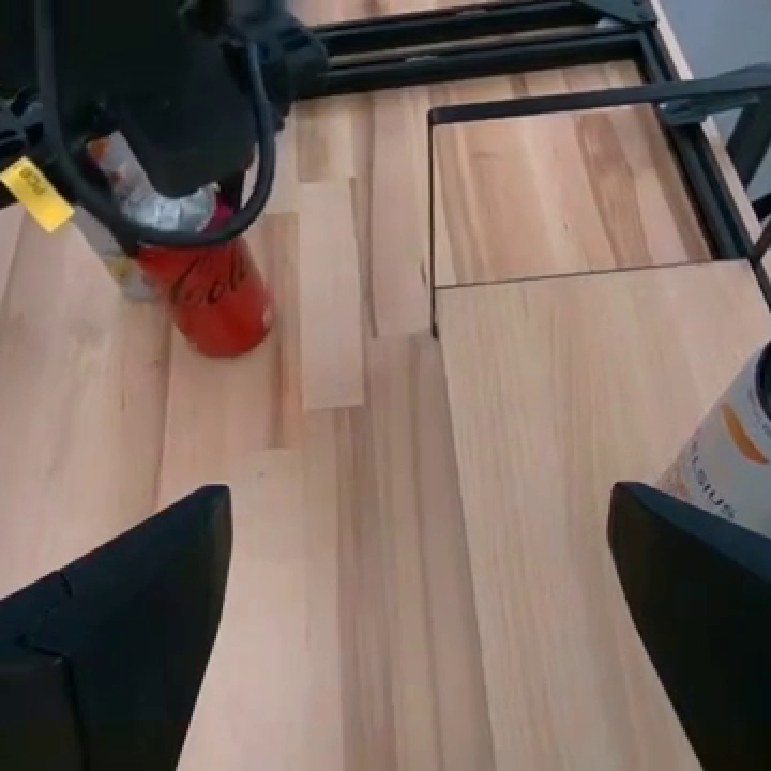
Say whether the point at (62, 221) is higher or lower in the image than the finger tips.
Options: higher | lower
higher
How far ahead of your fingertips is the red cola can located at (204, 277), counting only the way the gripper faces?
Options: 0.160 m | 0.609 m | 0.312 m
0.312 m
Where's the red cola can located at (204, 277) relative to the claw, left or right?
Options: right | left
left
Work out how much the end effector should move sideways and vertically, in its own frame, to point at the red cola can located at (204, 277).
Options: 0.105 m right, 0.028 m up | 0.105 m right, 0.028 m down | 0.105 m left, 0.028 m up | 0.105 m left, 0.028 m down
0.105 m left, 0.028 m down
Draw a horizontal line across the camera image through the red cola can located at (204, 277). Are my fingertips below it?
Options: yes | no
yes
